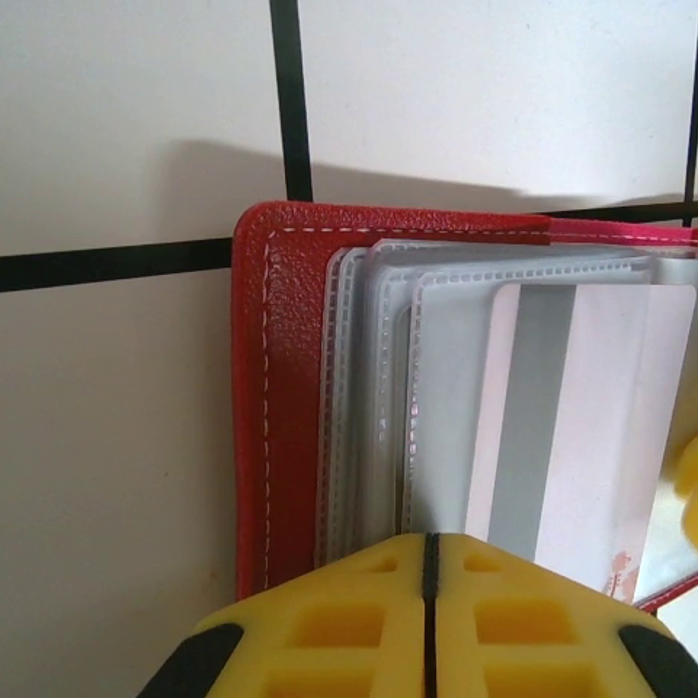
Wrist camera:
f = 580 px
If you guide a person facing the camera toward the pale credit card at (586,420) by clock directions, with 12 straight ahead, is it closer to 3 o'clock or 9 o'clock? 9 o'clock
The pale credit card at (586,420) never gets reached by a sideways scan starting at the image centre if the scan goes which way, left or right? left
